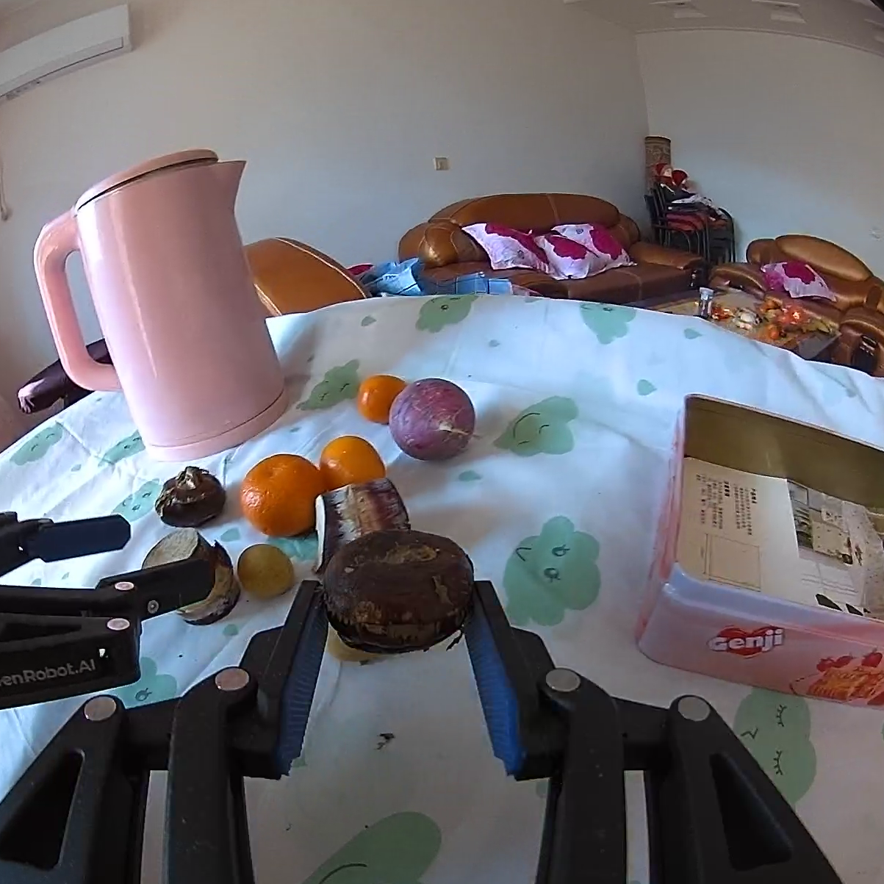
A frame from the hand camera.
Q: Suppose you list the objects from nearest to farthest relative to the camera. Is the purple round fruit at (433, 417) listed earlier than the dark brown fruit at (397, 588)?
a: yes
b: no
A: b: no
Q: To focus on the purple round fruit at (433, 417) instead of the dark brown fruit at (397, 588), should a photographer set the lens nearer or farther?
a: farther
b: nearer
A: a: farther
